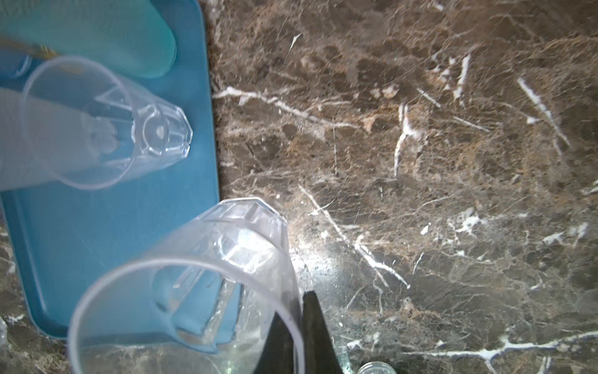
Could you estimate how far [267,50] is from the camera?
0.219 metres

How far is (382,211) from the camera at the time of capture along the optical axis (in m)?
0.237

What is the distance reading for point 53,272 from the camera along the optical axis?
272 mm

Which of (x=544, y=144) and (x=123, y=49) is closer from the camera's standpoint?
(x=123, y=49)

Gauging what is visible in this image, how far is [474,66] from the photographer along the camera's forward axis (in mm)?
208

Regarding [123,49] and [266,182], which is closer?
[123,49]

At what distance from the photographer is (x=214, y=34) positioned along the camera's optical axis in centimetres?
22.0

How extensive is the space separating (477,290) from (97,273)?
46.6 centimetres

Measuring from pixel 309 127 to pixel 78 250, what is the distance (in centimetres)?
32.1

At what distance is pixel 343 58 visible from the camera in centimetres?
21.6

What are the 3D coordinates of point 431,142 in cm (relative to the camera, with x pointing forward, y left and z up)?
(22.2, -14.0, 4.3)

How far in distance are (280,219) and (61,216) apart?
27.2 cm

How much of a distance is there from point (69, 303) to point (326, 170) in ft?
1.232

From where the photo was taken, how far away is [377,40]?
8.31 inches

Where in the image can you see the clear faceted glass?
(194, 284)

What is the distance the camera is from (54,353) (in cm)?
30.0

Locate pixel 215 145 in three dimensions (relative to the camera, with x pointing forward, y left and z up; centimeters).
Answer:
(22.8, 9.1, 4.0)

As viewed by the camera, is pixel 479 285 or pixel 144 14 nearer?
pixel 144 14
